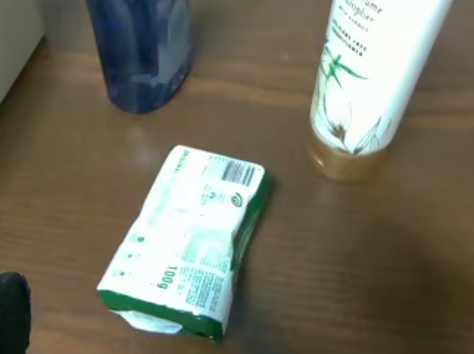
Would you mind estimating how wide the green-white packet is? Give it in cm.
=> approximately 5.1 centimetres
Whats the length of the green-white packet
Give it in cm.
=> approximately 8.8 centimetres
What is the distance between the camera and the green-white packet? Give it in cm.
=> approximately 19.7 centimetres
